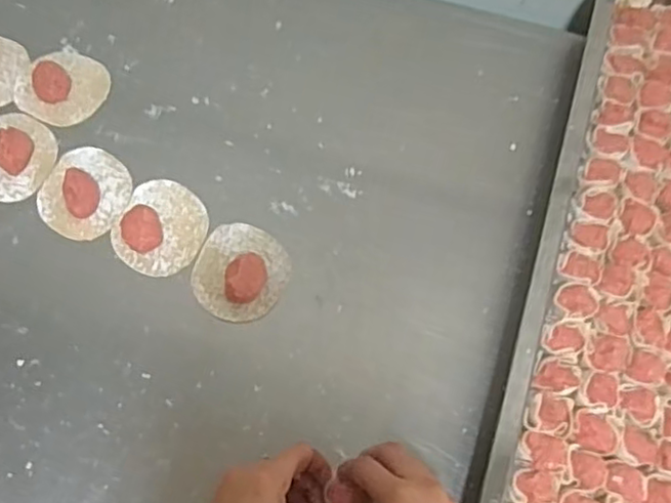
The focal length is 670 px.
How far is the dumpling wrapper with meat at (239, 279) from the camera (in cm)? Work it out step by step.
Endpoints: (239, 223), (239, 323)
Physical span ≈ 8.3 cm
Span in pixels = 323 - 223 = 100 px
Distance = focal length * physical span / span in pixels = 670 * 8.3 / 100 = 55.6 cm
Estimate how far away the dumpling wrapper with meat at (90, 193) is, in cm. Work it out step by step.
Endpoints: (111, 155), (58, 235)
Physical span ≈ 8.3 cm
Span in pixels = sqrt((111 - 58)^2 + (235 - 155)^2) = 96 px
Distance = focal length * physical span / span in pixels = 670 * 8.3 / 96 = 57.9 cm
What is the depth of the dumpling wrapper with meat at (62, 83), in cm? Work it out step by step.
Endpoints: (14, 88), (110, 88)
Physical span ≈ 9.0 cm
Span in pixels = 110 - 14 = 96 px
Distance = focal length * physical span / span in pixels = 670 * 9.0 / 96 = 62.8 cm
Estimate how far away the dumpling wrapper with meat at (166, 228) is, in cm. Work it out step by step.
Endpoints: (185, 187), (137, 272)
Physical span ≈ 8.4 cm
Span in pixels = sqrt((185 - 137)^2 + (272 - 187)^2) = 98 px
Distance = focal length * physical span / span in pixels = 670 * 8.4 / 98 = 57.4 cm
